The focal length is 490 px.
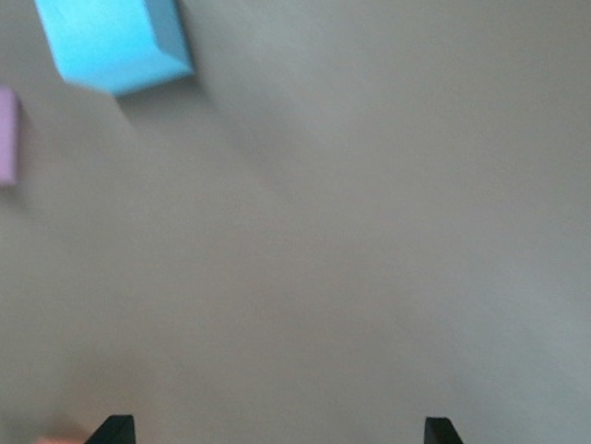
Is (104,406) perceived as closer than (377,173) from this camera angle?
No

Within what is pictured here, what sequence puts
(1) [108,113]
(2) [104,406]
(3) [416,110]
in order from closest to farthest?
1. (3) [416,110]
2. (1) [108,113]
3. (2) [104,406]

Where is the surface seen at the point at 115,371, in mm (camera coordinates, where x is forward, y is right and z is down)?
(370, -137, 114)

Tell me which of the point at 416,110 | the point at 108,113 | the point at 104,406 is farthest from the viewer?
the point at 104,406

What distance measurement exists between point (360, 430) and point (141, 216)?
22.3 cm

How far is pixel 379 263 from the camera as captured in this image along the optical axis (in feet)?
1.099

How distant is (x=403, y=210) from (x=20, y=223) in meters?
0.275

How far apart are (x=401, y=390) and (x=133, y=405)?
205 mm

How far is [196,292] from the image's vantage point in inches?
13.93

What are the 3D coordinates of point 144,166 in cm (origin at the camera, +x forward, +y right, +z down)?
(34.7, -10.4, -3.8)

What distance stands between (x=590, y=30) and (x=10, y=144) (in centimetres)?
38.7

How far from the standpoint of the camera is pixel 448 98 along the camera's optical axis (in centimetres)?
31.6

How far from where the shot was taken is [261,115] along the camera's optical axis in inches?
13.10

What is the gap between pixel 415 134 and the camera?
0.321m

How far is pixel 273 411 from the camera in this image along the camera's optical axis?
358mm

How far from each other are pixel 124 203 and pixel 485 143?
0.815 feet

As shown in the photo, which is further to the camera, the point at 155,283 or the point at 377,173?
the point at 155,283

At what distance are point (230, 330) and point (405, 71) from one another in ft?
0.701

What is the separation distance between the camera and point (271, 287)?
0.347 metres

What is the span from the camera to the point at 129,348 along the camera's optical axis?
0.366 m

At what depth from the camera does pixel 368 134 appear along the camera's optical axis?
0.325 metres

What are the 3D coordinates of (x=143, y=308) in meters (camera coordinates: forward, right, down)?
(0.360, -0.112, 0.064)

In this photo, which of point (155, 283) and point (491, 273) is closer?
point (491, 273)
